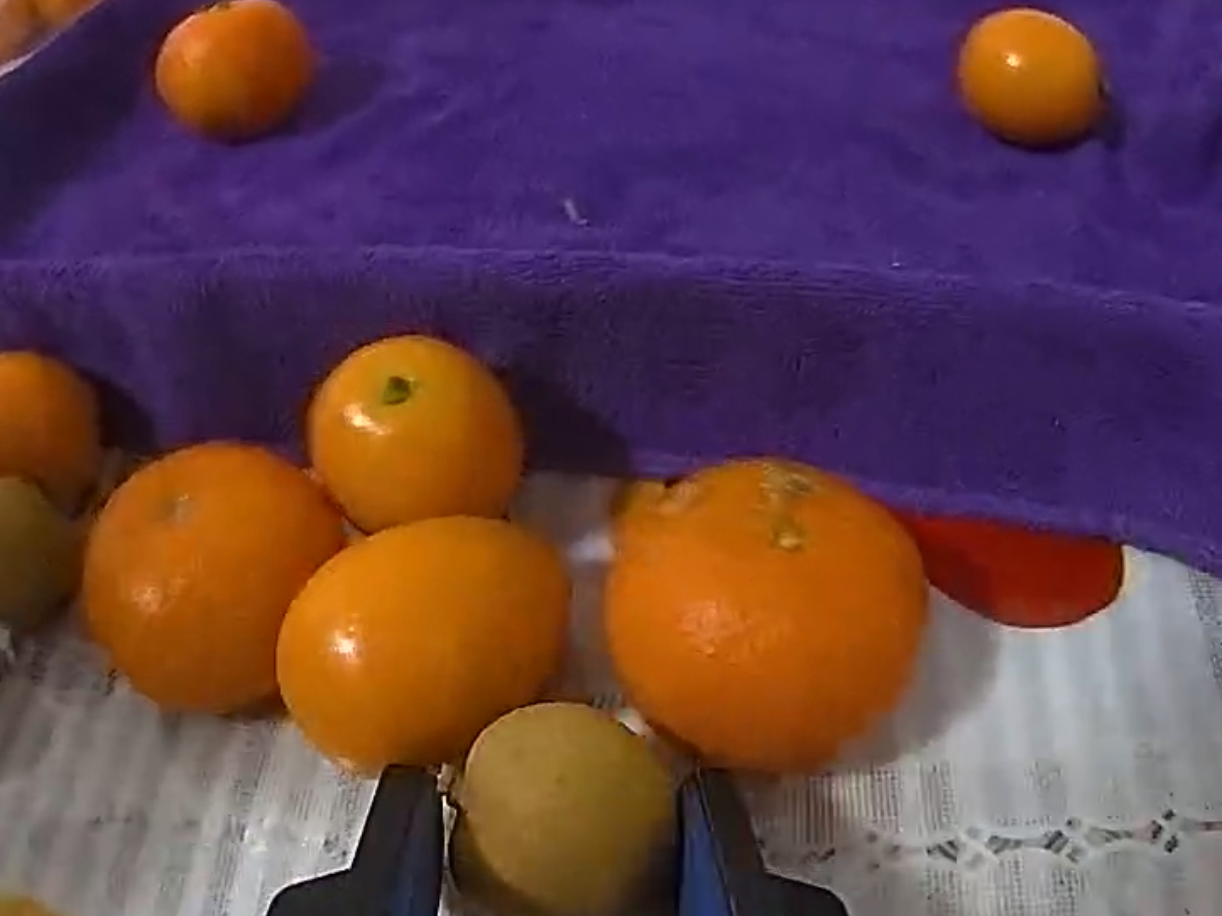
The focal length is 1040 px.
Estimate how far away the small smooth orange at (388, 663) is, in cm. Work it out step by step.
Physical size ≈ 4.0 cm
Opposite edges: (302, 732), (545, 540)
Size in pixels = √((545 − 302)² + (732 − 540)²) = 310 px
Distance from the camera = focal length × physical size / size in pixels = 1040 × 4.0 / 310 = 13.4 cm
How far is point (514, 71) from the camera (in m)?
0.265
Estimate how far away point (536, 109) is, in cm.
24.8
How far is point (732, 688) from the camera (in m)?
0.118
